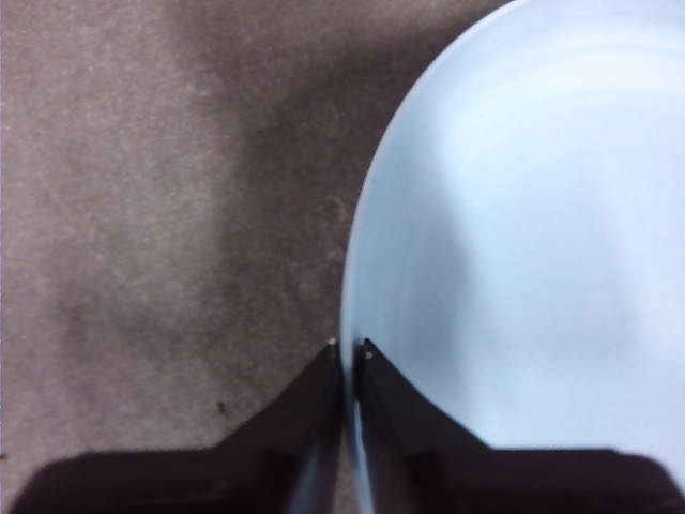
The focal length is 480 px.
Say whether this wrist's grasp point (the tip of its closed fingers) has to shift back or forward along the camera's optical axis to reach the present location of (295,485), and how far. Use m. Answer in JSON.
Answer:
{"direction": "back", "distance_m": 0.060}

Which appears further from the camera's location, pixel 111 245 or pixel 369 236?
pixel 111 245

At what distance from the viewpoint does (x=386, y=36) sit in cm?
17.4

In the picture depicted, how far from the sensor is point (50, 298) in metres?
0.168

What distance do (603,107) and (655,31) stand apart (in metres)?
0.027

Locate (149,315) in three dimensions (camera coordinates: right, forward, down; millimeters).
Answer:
(-69, 166, 20)

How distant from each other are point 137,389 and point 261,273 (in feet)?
0.186

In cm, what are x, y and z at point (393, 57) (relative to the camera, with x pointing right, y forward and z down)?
(1.5, 17.3, -7.1)

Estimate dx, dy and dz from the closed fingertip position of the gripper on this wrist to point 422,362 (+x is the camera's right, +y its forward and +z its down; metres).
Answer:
(0.022, 0.019, 0.006)

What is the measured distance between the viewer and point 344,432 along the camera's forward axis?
0.120 m

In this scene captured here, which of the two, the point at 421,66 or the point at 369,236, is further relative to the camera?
the point at 421,66

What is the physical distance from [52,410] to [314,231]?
10.6 centimetres

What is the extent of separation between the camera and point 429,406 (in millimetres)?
93

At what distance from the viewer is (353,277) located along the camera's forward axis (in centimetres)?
13.6

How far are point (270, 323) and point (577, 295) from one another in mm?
102

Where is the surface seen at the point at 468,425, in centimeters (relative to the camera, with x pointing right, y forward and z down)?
(3.7, 15.2, 5.2)

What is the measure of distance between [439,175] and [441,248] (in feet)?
0.077

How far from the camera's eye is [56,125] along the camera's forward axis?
17.4 cm

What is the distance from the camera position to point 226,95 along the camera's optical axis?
17.3 centimetres

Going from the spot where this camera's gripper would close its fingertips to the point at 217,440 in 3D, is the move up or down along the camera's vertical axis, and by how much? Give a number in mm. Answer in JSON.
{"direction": "down", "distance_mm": 34}

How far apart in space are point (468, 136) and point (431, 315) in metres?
0.059

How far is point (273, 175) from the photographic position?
0.170m

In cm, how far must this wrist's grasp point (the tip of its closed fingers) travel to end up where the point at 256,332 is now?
4.5

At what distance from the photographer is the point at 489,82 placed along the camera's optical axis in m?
0.152
